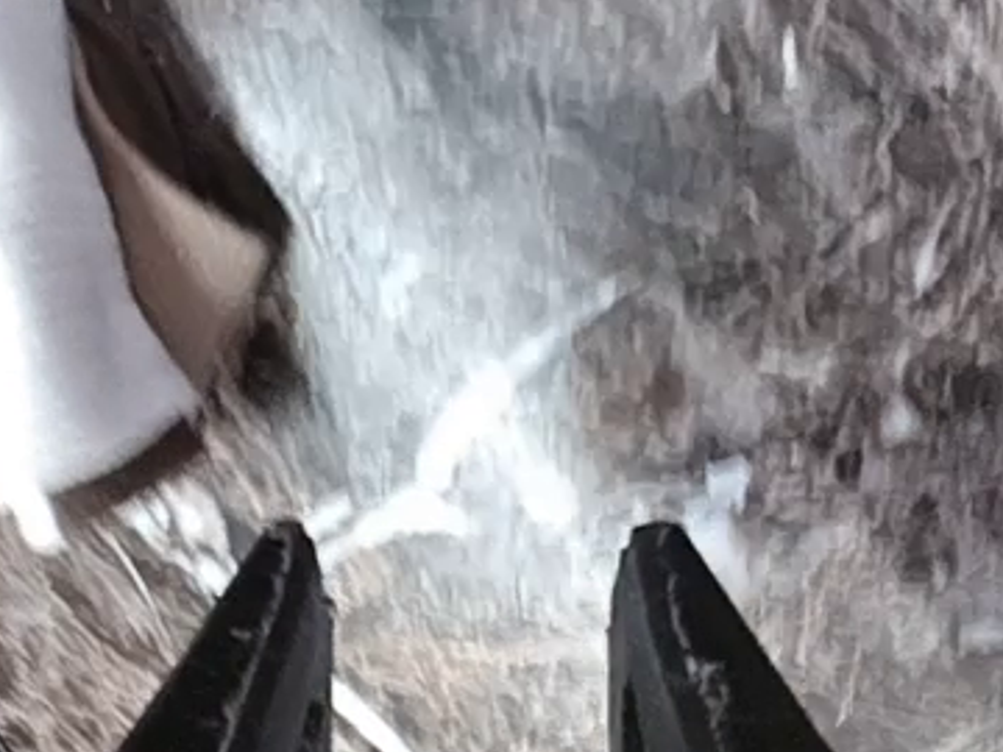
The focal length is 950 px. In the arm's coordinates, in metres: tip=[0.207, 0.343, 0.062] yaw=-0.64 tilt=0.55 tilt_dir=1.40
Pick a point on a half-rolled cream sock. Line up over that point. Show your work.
Half-rolled cream sock: at (68, 382)
Spot straight below the gripper: (582, 412)
Error right in the image ≈ -0.061 m
Error up in the image ≈ 0.007 m
Image right, in the arm's axes = (cos(yaw), sin(yaw)) = (cos(-0.64), sin(-0.64)) = (0.802, -0.597)
Image up, in the arm's axes = (-sin(yaw), cos(yaw)) = (0.597, 0.802)
Move = error right × image right + error up × image up = -0.061 × (0.802, -0.597) + 0.007 × (0.597, 0.802) = (-0.045, 0.042) m
Goal = tip + move = (0.207, 0.343) + (-0.045, 0.042) = (0.162, 0.385) m
Distance to move = √((-0.045)² + 0.042²) = 0.062 m
Already lined up (within 0.02 m)? 0.062 ≥ 0.02, so no
